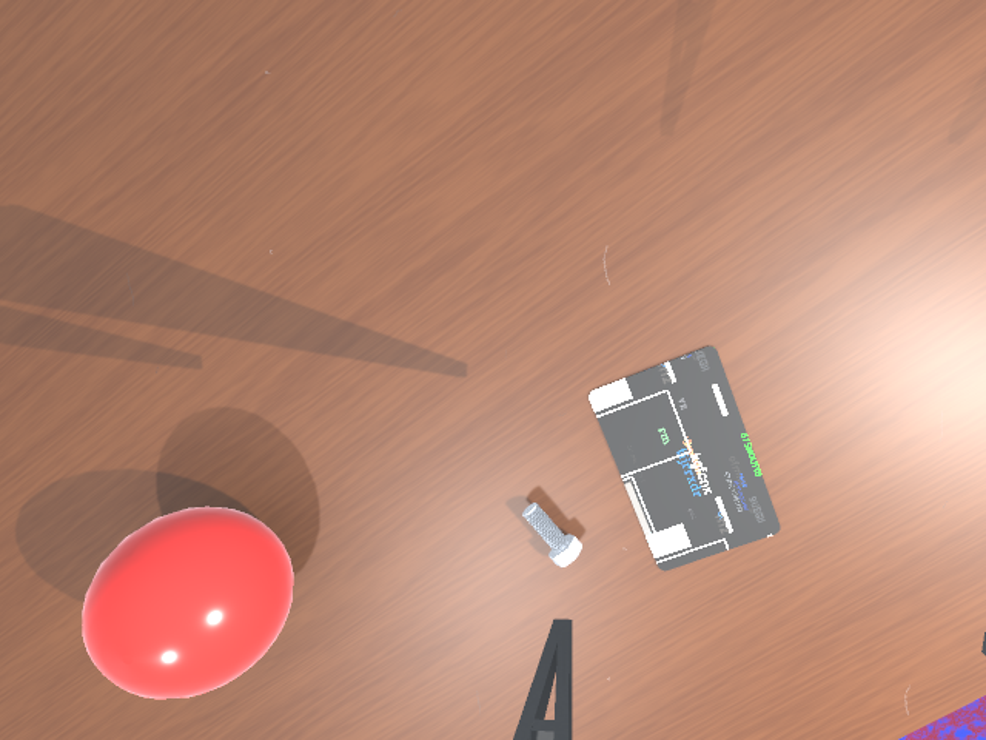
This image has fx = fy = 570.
Prompt: tool tip to the bolt, distance please
In inches, please.
Response: 5 in

Prompt: I need to center on the ball. Shift left or right?
Response: left

Prompt: Compute the x-y correction (tool frame, no approach) needed to point the gripper at the point at 845,688. In inches, please.
Response: right by 3 in and down by 5 in

Prompt: What left/right and up/down correction puts the point at 806,327 dead ahead of the jaws? In inches, please.
Response: right by 2 in and up by 2 in

Prompt: The point at 482,315: left or right of the hand?
Response: left

Prompt: Would a 1 in advance of the TCP along its approach vector fall short of the ball? Answer yes or no.
Response: yes

